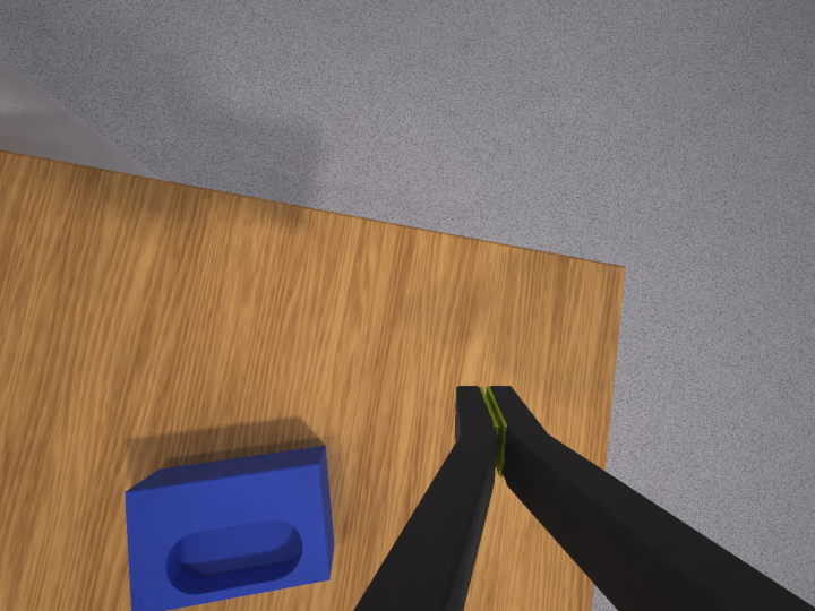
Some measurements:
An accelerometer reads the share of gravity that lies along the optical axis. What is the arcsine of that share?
82 deg
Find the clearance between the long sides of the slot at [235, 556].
0.029 m
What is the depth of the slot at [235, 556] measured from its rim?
0.013 m
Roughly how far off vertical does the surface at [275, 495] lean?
90 deg
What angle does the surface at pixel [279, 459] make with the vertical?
0 deg
